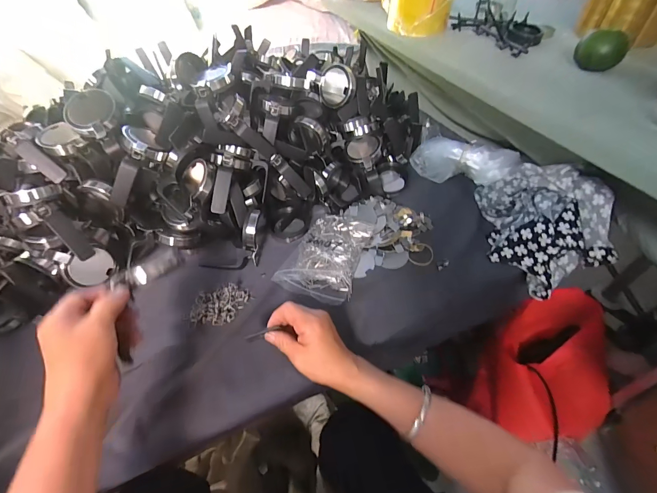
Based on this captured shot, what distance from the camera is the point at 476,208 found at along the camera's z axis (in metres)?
0.605

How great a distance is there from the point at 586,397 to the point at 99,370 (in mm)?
825

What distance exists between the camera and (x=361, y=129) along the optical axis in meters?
0.619

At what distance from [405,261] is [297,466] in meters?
0.462

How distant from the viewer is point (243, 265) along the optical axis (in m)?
0.541

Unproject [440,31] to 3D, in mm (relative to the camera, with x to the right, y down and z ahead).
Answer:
(239, -460, 709)

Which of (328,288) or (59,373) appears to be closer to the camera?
(59,373)

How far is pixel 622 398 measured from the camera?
2.360ft

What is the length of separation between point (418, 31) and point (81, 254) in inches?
29.71

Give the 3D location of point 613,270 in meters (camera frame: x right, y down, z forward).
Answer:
(0.702, 0.059, 0.819)

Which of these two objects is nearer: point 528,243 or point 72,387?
point 72,387

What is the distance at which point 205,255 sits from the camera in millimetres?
564

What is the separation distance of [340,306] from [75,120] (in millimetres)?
472

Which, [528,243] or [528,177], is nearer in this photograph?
[528,243]

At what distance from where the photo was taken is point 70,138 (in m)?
0.484

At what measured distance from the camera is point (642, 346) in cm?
79.5

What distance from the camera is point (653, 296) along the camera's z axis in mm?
718

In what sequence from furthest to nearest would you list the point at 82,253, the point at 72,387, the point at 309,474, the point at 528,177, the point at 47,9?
1. the point at 47,9
2. the point at 309,474
3. the point at 528,177
4. the point at 82,253
5. the point at 72,387

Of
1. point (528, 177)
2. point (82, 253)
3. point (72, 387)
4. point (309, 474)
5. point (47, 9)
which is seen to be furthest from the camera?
point (47, 9)

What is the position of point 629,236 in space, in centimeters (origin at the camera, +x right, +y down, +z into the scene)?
(52.5, -1.8, 57.9)

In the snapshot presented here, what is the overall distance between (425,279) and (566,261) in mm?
224

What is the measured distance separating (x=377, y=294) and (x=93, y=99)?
1.673 ft

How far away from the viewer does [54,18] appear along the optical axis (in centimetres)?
195.8
